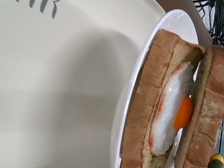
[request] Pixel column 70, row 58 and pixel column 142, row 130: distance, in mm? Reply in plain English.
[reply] From pixel column 70, row 58 to pixel column 142, row 130 it is 90 millimeters.
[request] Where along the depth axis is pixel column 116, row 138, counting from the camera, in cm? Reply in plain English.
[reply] The distance from the camera to pixel column 116, row 138 is 14.6 centimeters.
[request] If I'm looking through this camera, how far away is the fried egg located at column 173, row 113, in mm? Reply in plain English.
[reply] Seen from the camera, the fried egg located at column 173, row 113 lies at a depth of 194 millimeters.
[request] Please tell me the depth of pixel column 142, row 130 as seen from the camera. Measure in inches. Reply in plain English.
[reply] Pixel column 142, row 130 is at a depth of 6.8 inches.
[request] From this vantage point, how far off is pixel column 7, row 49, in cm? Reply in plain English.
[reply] The estimated depth of pixel column 7, row 49 from the camera is 16.1 centimeters.
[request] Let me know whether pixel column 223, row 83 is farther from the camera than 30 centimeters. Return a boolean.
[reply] False
